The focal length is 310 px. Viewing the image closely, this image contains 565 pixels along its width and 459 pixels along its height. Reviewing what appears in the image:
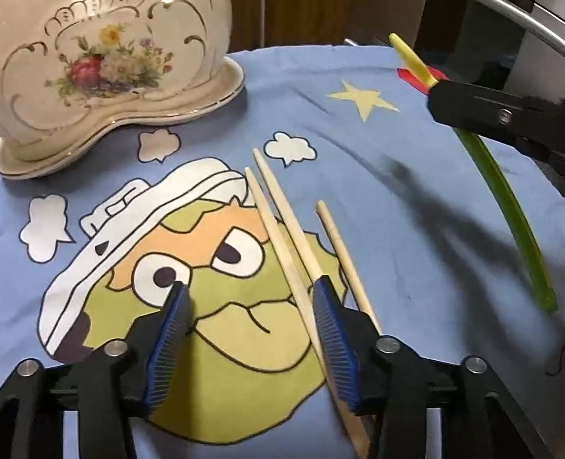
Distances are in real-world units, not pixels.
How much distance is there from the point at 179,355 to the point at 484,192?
201 mm

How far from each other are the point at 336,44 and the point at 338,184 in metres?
0.64

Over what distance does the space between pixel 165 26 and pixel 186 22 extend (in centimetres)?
1.1

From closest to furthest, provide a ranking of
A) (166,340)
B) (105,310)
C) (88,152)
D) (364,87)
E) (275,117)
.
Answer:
(166,340)
(105,310)
(88,152)
(275,117)
(364,87)

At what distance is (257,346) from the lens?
0.386 ft

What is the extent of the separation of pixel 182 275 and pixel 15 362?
9.5 cm

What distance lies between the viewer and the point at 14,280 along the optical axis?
11.5cm

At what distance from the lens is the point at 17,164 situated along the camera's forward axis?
0.13 meters

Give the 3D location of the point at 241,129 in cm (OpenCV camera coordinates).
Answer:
(-2.6, -6.4, 19.3)

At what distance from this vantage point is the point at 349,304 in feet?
0.43

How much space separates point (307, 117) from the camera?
0.670ft

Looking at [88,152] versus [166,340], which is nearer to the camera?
[166,340]

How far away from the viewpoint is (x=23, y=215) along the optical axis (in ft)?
0.45

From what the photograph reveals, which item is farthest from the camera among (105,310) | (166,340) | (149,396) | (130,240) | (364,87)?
(364,87)

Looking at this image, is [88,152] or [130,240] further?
[88,152]

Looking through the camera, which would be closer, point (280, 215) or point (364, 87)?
point (280, 215)

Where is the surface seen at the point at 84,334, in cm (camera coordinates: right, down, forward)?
(-8.4, 4.7, 11.0)

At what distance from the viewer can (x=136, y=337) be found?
80 millimetres

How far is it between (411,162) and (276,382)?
0.498 feet

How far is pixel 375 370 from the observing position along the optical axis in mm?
75

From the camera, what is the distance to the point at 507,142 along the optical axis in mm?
86

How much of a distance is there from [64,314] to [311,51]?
11.47 inches

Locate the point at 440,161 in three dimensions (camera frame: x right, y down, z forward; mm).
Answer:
(108, -44, 189)
